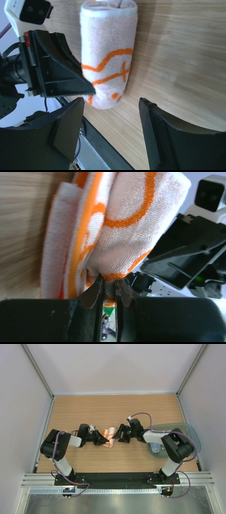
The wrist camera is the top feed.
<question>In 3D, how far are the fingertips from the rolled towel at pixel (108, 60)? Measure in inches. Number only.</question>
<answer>1.8</answer>
